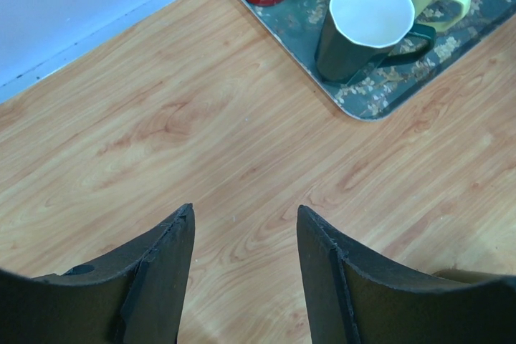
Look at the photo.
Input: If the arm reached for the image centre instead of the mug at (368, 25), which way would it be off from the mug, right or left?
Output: Left.
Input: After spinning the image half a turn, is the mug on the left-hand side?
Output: Yes.
